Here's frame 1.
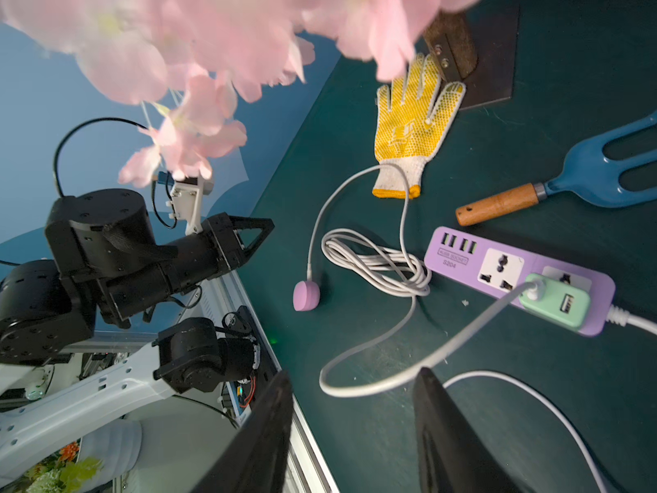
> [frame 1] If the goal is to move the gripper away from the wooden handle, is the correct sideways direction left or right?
Left.
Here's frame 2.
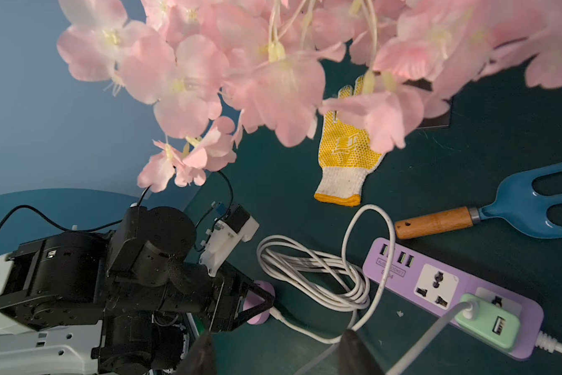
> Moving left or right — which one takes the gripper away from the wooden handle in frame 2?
Left.
